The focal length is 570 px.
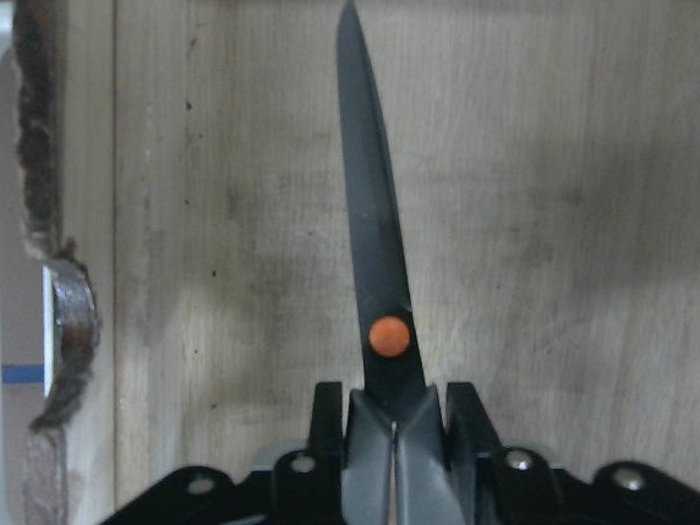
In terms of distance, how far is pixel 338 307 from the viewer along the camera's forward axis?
18.8 cm

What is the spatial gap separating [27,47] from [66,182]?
0.096ft

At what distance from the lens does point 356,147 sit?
14.4 cm

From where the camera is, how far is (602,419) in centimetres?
19.6

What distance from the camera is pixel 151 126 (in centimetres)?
15.2

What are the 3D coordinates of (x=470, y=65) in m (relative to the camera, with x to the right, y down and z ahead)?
(0.039, -0.063, 0.180)

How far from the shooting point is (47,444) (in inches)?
5.13

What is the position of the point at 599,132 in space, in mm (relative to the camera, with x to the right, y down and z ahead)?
(82, -43, 185)

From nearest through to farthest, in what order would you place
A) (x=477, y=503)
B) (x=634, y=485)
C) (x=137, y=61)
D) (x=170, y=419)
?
(x=634, y=485)
(x=477, y=503)
(x=137, y=61)
(x=170, y=419)

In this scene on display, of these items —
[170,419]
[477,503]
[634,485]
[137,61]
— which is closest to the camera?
[634,485]

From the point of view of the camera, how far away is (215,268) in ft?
0.61

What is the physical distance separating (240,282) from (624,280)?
0.13 metres

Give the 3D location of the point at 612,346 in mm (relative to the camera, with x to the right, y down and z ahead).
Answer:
(90, 29, 194)

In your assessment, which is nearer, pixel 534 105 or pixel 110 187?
pixel 110 187

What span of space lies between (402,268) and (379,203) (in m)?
0.02

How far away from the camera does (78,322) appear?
142 millimetres

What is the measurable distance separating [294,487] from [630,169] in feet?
0.49

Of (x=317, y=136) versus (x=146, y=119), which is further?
(x=317, y=136)

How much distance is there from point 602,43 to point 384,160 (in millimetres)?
94

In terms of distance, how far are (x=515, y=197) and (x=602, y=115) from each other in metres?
0.04

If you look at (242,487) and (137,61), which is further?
(137,61)

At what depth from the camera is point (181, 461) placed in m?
0.19

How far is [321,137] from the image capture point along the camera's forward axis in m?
0.18
